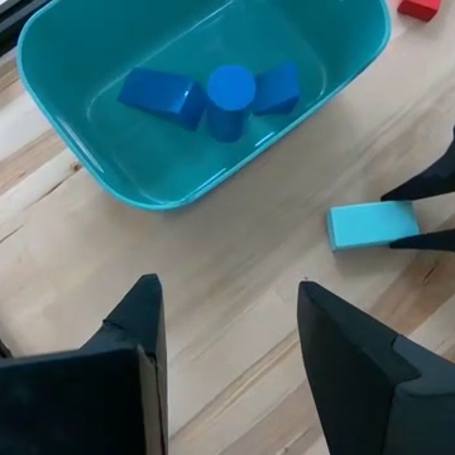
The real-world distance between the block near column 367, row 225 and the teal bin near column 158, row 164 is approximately 15.9 cm.
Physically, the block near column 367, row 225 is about 6.4 cm in length.
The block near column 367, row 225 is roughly 3.0 cm across.
